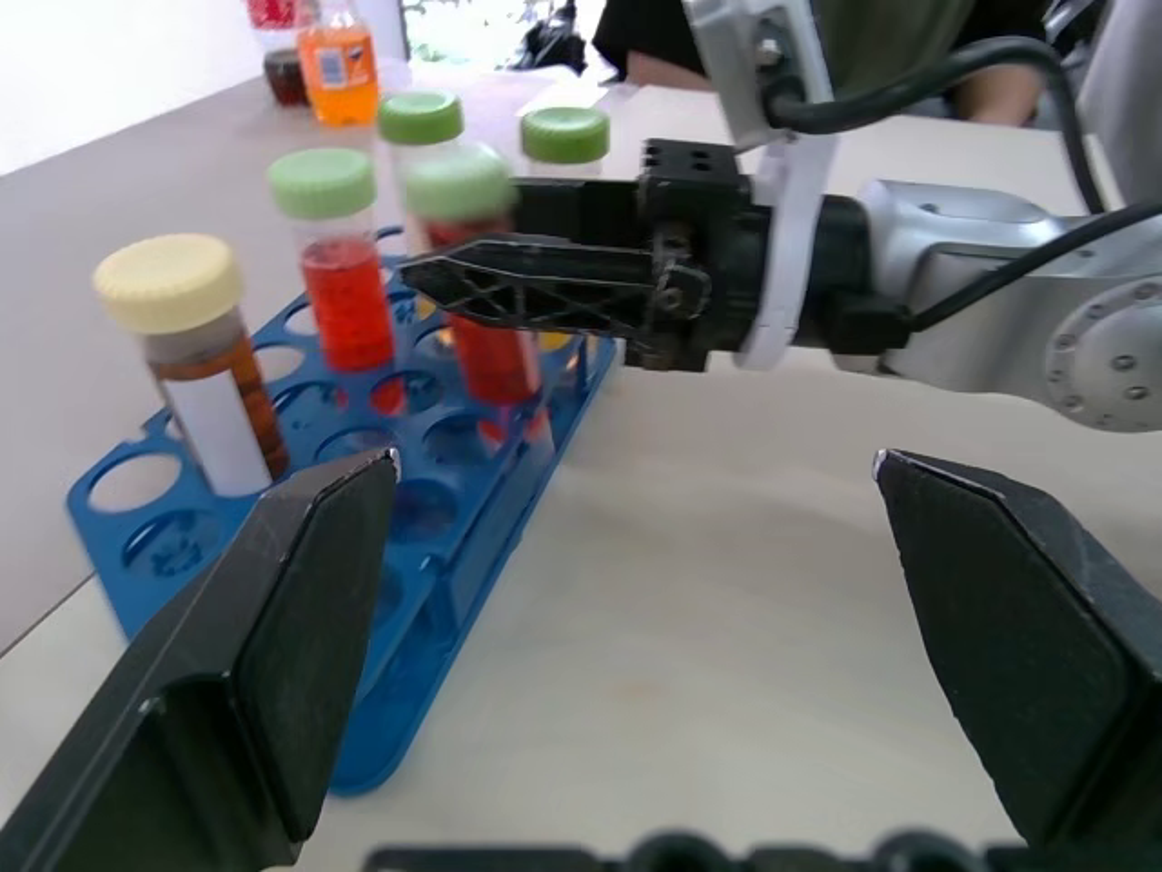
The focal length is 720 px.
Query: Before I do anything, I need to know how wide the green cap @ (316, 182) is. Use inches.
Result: 1.3 inches
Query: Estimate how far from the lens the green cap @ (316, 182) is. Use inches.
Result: 9.1 inches
